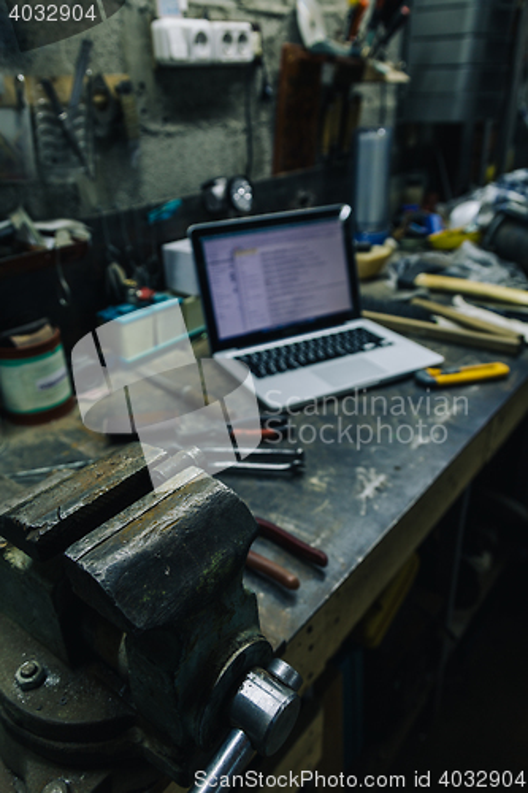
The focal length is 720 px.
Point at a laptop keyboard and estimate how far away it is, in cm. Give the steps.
Pixel: (311, 351)
Opposite edges: (246, 365), (387, 340)
Apparent span = √((387 − 246)² + (365 − 340)²) = 143 px
Actual span ≈ 26.0 cm
Distance = focal length × actual span ÷ apparent span = 720 × 26.0 ÷ 143 = 130.9 cm
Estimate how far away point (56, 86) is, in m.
1.21
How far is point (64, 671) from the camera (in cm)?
74.8
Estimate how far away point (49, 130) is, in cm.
123.1
